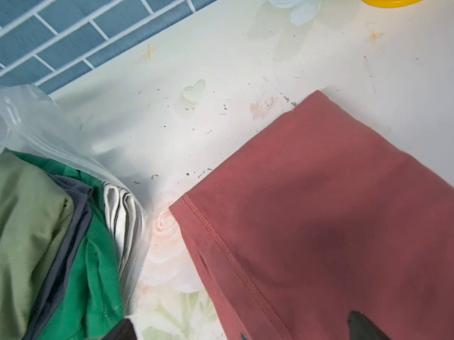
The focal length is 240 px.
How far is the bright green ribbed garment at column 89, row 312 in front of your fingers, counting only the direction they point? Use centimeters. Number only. 8.6
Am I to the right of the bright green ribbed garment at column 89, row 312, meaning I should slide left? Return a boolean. True
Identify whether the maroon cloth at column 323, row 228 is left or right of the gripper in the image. right
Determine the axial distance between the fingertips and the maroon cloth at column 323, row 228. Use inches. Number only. 3.3
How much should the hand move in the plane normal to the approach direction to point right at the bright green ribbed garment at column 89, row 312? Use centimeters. 13.7 left, then 10.8 down
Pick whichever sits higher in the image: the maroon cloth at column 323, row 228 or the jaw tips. The maroon cloth at column 323, row 228
